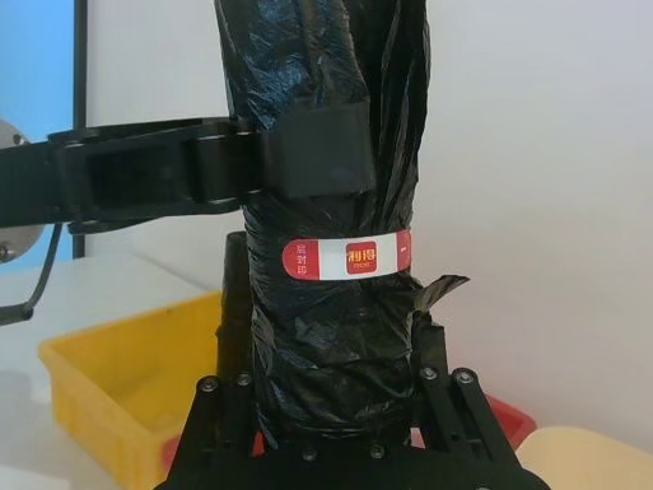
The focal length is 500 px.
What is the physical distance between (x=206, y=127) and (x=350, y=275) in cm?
5.2

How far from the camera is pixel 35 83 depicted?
3.385ft

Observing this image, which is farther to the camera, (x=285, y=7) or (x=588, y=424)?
(x=588, y=424)

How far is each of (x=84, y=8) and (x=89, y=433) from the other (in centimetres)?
78.3

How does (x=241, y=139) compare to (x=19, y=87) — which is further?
(x=19, y=87)

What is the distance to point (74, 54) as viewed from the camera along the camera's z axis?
903 mm

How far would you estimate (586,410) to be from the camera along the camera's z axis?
17.50 inches

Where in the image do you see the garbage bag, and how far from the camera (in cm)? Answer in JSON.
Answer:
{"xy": [322, 46], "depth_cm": 11.1}

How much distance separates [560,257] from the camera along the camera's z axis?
0.437m

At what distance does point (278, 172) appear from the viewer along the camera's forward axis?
0.123m

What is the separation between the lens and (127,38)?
791 mm

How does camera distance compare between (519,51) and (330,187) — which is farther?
(519,51)

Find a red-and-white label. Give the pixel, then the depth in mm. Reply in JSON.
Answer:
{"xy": [349, 255], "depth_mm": 126}

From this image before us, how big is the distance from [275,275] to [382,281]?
1.10 inches

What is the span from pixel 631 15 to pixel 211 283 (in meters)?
0.568

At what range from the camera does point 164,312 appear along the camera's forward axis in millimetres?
499

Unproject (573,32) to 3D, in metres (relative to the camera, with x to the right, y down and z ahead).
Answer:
(0.198, -0.171, 0.398)

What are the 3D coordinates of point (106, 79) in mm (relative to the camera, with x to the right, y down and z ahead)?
(-385, -290, 849)

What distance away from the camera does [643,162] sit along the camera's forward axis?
38.7 cm
